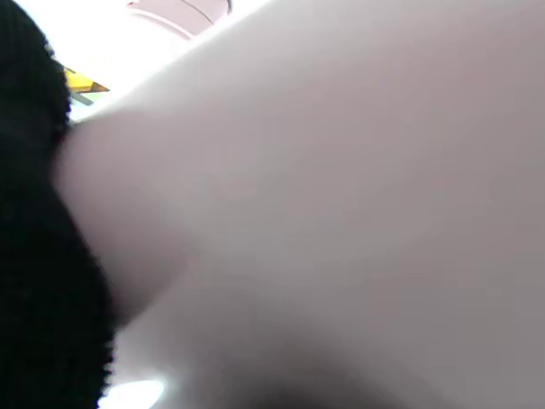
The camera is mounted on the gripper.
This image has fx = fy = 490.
Question: Please compute the straight-line distance between point 291,334 and point 343,204. Give it in centimeters. Use a full sentence.
Answer: The real-world distance between point 291,334 and point 343,204 is approximately 2.0 cm.

Question: Guess how far point 280,61 is from the lens. Give it in centimeters. Use a full sentence.
Answer: The distance from the camera to point 280,61 is 6.4 cm.

Question: Which is nearer in depth, point 152,17 or point 411,208? Use a full sentence.
Answer: From the camera's viewpoint, the closer of point 152,17 and point 411,208 is point 411,208.

Question: Please report the distance between the lens and point 321,314. Give it in centimeters. Use a full sentence.
Answer: Point 321,314 appears at a camera distance of 6.5 cm.

Question: Tell me the distance from the viewpoint to point 343,204. Give it in centimeters. Use a full sentence.
Answer: The distance from the camera to point 343,204 is 6.1 cm.

Question: From where this photo was taken, how far away is point 178,325 (centimeters)? Use a full sentence.
Answer: The estimated depth of point 178,325 from the camera is 7.1 cm.

